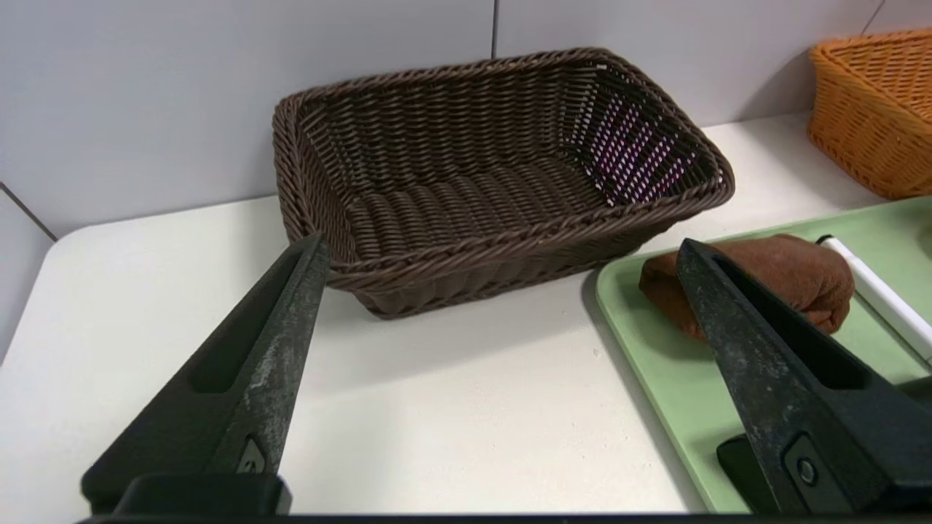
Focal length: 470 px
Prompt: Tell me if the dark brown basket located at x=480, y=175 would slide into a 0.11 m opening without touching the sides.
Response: No

